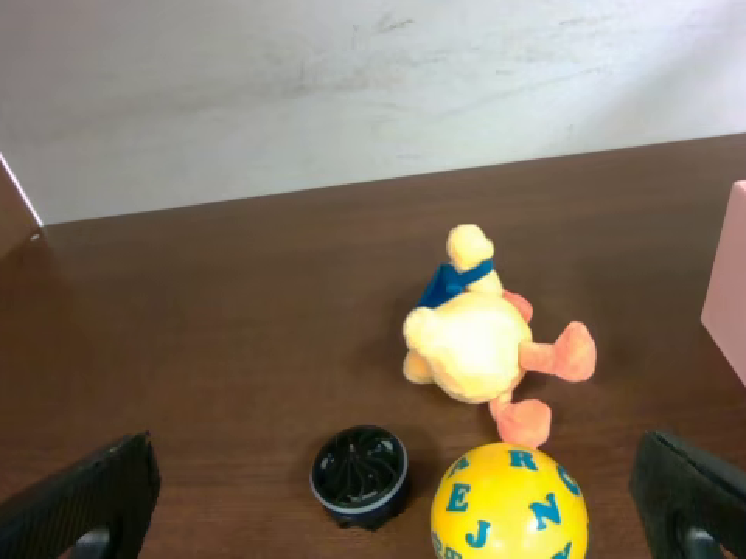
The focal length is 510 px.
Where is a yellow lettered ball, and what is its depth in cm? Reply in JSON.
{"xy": [508, 506], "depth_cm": 20.6}
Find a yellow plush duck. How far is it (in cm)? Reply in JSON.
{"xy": [474, 351], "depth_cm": 28.5}
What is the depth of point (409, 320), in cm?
29.9
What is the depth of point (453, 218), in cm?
51.6
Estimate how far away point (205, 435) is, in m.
0.33
